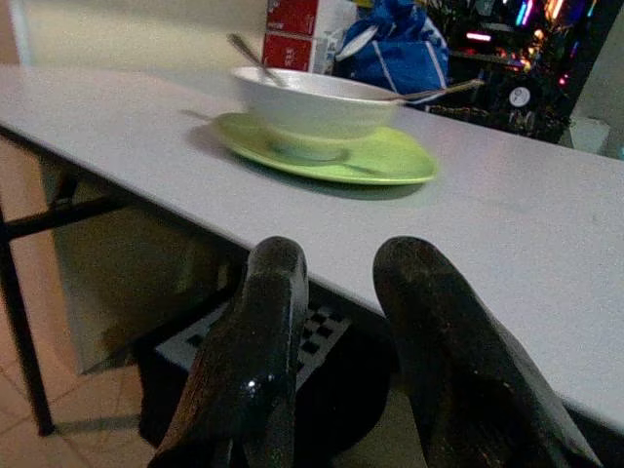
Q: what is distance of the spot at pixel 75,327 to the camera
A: It's roughly 871 millimetres from the lens.
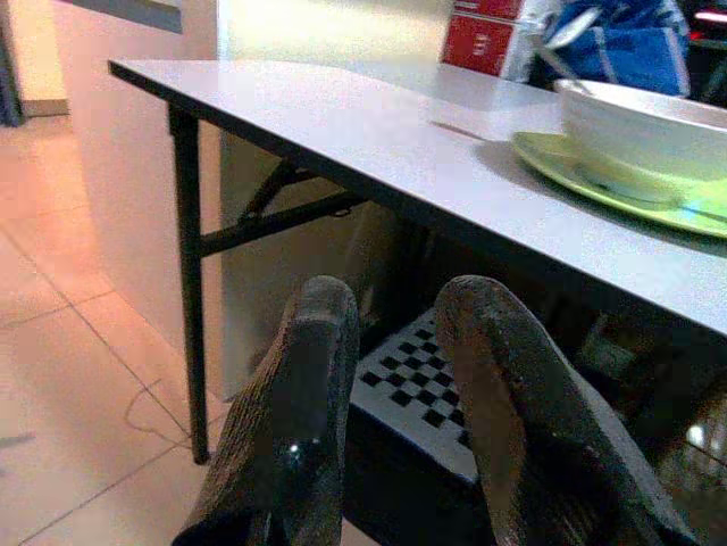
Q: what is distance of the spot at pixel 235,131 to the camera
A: It's roughly 396 millimetres from the lens.
